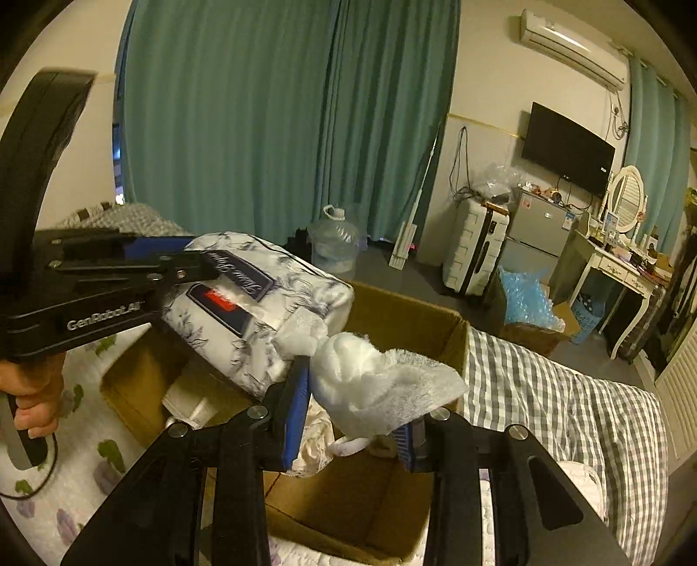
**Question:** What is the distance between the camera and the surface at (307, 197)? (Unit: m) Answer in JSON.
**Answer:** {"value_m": 2.00}

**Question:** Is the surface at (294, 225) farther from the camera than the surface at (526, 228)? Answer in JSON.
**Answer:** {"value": true}

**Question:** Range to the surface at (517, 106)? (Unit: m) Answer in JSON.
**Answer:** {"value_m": 1.21}

